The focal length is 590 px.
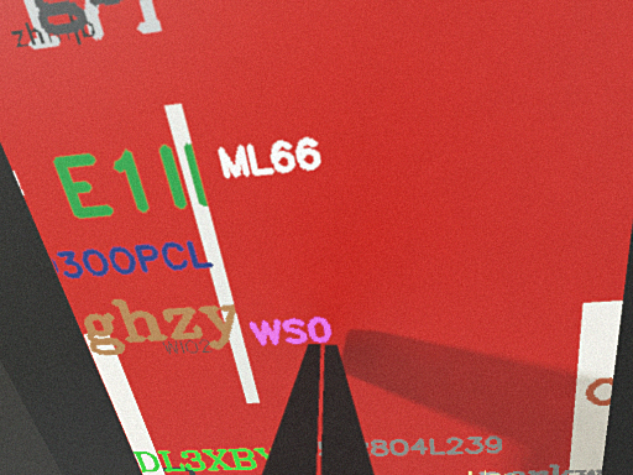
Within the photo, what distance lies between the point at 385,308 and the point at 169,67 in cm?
7.1

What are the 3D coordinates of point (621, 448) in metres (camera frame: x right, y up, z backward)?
(0.093, -0.065, -0.181)

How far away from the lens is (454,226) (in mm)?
127

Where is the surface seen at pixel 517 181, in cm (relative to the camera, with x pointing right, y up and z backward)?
(4.1, 1.1, -12.1)

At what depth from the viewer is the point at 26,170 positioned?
130 mm

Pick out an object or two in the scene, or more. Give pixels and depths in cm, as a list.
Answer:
- book [335,217]: 12.9 cm

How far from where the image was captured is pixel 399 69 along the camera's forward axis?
11.2 cm

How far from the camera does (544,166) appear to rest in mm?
119

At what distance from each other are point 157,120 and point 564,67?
80mm

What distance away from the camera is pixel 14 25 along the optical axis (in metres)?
0.115

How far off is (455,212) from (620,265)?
3.8cm

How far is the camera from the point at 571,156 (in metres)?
0.117

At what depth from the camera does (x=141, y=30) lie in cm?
11.3

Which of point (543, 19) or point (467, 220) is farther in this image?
point (467, 220)

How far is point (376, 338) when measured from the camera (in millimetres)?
144

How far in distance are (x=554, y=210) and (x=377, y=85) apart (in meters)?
0.046

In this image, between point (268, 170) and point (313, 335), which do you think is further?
point (313, 335)
